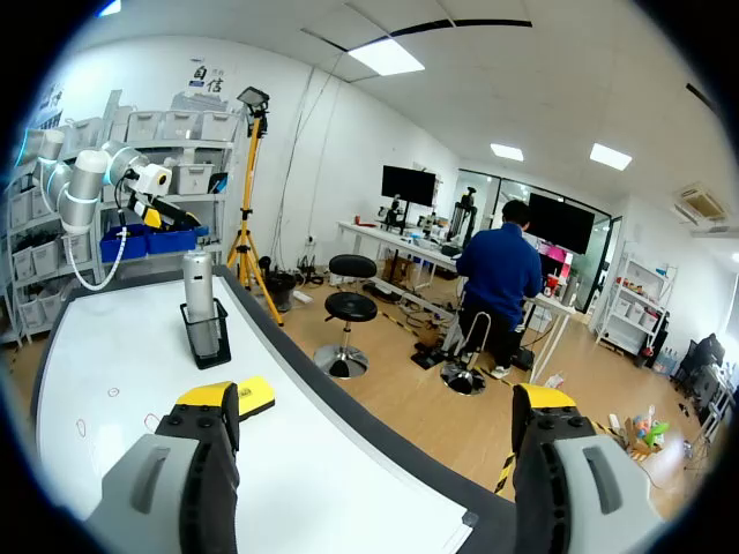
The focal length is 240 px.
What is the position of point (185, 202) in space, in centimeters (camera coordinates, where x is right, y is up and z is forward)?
(-174.6, 73.5, 164.2)

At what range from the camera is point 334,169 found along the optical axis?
2.89m

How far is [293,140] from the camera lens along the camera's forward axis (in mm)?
2313

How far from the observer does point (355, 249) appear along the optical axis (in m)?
2.75

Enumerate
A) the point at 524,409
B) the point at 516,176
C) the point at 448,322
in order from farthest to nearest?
the point at 516,176
the point at 448,322
the point at 524,409

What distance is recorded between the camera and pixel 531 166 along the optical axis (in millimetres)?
3922

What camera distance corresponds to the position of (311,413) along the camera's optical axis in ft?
1.05

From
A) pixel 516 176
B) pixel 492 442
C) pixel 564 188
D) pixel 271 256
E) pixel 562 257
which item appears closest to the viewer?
pixel 492 442

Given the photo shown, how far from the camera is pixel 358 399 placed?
1.32 m

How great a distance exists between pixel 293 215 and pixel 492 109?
2921mm

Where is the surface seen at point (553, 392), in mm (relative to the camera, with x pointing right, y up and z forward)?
(72, -44, 71)

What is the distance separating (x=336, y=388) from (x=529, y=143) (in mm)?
4331

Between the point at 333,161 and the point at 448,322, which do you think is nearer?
the point at 448,322

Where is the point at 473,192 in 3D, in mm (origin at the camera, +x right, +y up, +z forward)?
(1749, 1607, 3872)

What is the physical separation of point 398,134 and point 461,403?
3.89 m

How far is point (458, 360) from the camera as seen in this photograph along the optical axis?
1.81 meters

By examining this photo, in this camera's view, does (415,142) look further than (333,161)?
Yes

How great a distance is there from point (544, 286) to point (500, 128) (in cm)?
285.9

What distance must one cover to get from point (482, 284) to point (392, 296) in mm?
1586

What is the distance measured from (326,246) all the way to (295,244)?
19.91 inches

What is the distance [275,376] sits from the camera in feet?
1.23

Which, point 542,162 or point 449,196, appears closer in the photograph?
point 542,162

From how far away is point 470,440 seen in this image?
3.608 feet
